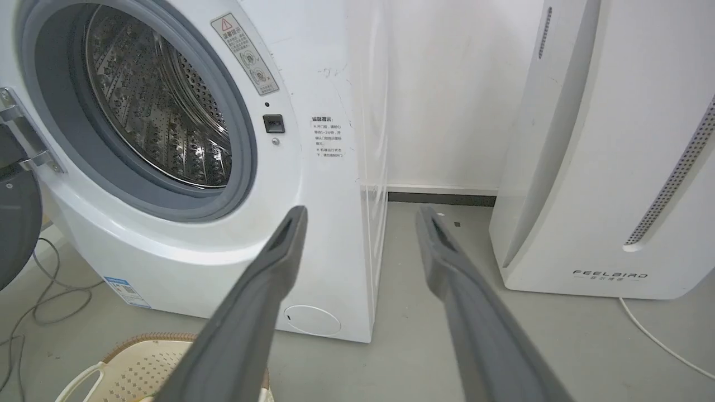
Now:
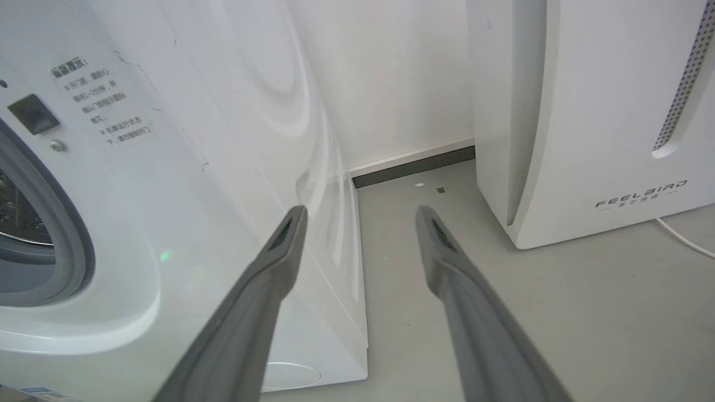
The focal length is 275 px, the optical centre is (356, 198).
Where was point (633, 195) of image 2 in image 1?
[603, 273]
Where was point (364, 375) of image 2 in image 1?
[369, 340]
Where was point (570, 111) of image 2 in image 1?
[568, 200]
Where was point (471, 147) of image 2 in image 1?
[492, 197]
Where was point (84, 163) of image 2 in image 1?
[283, 154]
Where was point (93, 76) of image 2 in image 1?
[331, 126]
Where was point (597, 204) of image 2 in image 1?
[574, 271]
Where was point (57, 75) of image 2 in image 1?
[314, 119]
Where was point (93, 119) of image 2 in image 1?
[317, 142]
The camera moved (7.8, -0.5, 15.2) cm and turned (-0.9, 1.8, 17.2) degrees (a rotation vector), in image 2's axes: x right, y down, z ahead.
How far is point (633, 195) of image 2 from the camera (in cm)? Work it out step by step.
Match in image 1: (603, 273)
Lens distortion: too large to triangulate
Depth by eye ≈ 42.2 cm
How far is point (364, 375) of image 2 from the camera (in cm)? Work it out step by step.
Match in image 1: (369, 340)
Lens distortion: small
Corrected for the turn = (369, 340) rotated by (0.9, -1.8, -17.2) degrees = (401, 325)
Parallax in y = 325 − 375 = -50 px
Pixels from centre = 325 − 198 = 127 px
Depth = (focal length × move down − pixels from centre × move ahead) / parallax = (275 × (-0.5) − 127 × 15.2) / (-50) = (-137.5 − 1930.4) / (-50) = -2067.9 / (-50) = 41.4 cm
